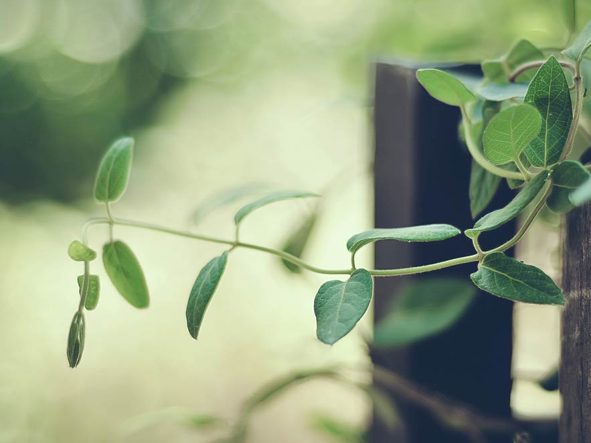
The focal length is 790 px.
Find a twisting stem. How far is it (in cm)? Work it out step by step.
Pixel: (575, 111)
Edges: (563, 160), (579, 63)
Size in the image = √((579 − 563)² + (160 − 63)²) = 98 px
Real size ≈ 4.0 cm
Depth = focal length × real size / size in the image = 790 × 4.0 / 98 = 32.2 cm
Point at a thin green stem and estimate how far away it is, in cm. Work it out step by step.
Pixel: (276, 251)
Edges: (84, 223), (476, 259)
Size in the image = √((476 − 84)² + (259 − 223)²) = 394 px
Real size ≈ 17.4 cm
Depth = focal length × real size / size in the image = 790 × 17.4 / 394 = 34.9 cm
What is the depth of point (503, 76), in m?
0.391
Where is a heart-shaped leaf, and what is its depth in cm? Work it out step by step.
Pixel: (549, 113)
Edges: (547, 165), (552, 55)
Size in the image = √((552 − 547)² + (165 − 55)²) = 110 px
Real size ≈ 4.3 cm
Depth = focal length × real size / size in the image = 790 × 4.3 / 110 = 30.9 cm
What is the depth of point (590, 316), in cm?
36.0
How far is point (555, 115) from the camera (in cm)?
31.1
